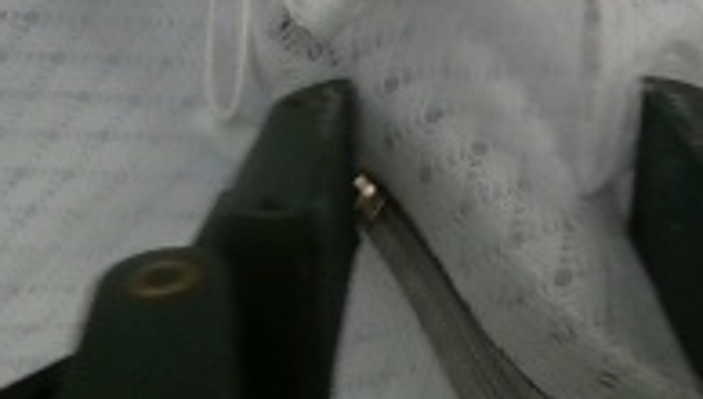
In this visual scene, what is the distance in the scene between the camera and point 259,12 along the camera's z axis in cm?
13.0

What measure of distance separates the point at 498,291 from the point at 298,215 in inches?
1.71

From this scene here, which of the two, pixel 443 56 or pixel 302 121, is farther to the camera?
pixel 443 56

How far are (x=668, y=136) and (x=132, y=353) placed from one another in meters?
0.064

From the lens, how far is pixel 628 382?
0.094 m

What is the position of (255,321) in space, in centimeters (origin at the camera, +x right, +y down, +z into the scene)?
(-0.9, 1.1, 7.8)

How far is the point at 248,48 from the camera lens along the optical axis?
133 millimetres

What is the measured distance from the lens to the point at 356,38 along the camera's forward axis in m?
0.138

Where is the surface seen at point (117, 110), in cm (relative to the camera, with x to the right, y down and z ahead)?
(-4.0, -1.6, 14.2)

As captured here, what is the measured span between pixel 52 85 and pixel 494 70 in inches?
3.02

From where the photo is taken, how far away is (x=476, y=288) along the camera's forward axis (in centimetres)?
11.3

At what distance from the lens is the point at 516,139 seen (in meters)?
0.120

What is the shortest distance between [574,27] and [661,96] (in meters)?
0.031

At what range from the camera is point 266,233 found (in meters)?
0.077

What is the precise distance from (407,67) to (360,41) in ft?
0.037

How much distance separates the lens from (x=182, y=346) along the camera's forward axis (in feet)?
0.216

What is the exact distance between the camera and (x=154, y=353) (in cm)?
6.6

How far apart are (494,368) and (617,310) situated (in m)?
0.022

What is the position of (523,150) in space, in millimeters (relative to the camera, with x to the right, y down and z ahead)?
(27, -8, 119)
